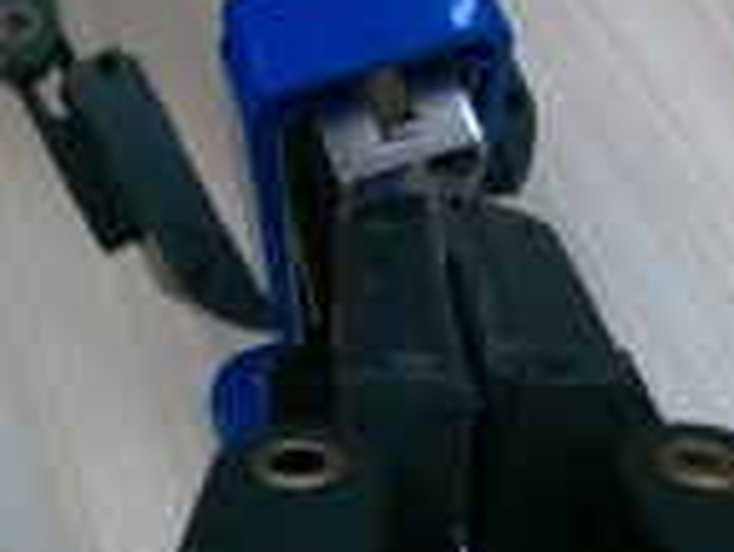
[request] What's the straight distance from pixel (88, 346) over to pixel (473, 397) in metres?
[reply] around 0.161m
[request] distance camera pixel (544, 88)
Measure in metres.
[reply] around 0.257m
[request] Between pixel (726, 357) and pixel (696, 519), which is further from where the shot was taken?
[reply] pixel (726, 357)
